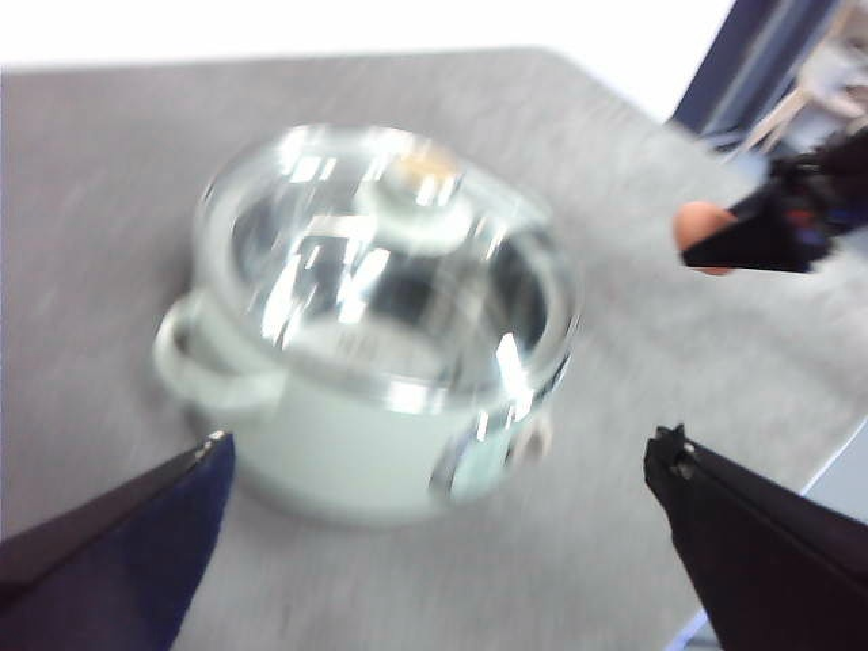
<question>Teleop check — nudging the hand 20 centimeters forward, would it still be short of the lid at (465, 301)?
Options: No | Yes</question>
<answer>Yes</answer>
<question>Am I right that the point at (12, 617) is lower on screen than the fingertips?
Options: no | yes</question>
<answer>yes</answer>
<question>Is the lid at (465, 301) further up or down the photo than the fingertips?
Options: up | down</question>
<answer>up</answer>
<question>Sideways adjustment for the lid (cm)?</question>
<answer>1.7 centimeters to the right</answer>
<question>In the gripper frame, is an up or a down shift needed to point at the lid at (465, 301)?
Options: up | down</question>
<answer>down</answer>
